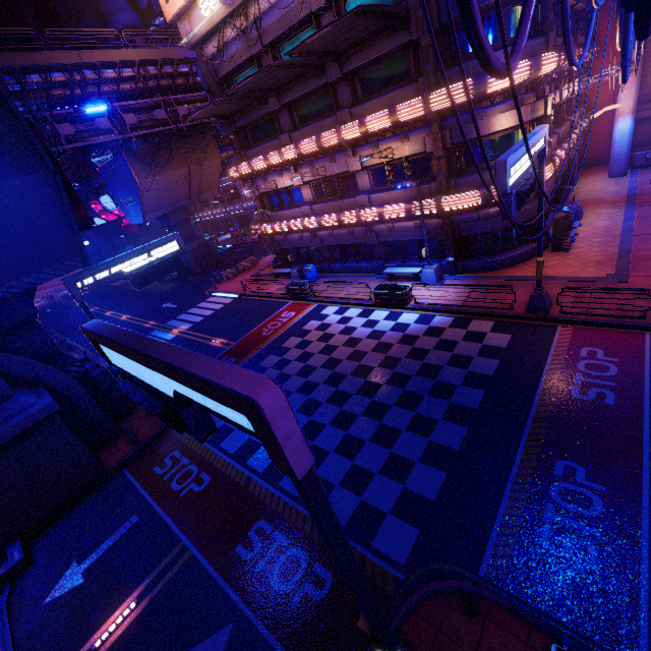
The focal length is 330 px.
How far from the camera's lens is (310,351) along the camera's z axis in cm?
1728

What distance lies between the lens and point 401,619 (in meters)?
6.80

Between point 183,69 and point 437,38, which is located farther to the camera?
point 183,69

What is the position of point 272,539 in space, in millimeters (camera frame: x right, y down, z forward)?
(-1515, 6074, 9234)

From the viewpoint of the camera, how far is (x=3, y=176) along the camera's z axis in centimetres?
1042

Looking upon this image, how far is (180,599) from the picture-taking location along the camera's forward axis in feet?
28.1

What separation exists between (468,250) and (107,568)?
21.1 meters

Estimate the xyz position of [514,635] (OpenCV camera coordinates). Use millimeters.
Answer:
(3560, 5843, 6141)

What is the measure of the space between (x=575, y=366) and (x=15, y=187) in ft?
65.3

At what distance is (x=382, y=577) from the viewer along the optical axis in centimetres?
770

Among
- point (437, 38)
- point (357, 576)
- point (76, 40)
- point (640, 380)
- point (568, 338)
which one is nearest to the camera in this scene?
point (357, 576)

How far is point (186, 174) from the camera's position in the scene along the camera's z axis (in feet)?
114

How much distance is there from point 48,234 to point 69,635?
42.9 feet

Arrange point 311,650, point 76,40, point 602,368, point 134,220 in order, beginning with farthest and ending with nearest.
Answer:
point 76,40, point 134,220, point 602,368, point 311,650

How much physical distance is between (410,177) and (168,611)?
2094cm

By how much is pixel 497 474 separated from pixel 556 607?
294 centimetres

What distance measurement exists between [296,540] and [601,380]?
10.7 metres

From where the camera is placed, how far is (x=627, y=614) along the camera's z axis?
6082mm

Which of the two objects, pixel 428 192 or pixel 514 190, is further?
pixel 428 192

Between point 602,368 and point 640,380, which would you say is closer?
point 640,380

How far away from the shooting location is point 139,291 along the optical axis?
137 ft

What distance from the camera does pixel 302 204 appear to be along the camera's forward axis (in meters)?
24.6

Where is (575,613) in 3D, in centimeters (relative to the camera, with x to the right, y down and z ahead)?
(482, 557, 629)
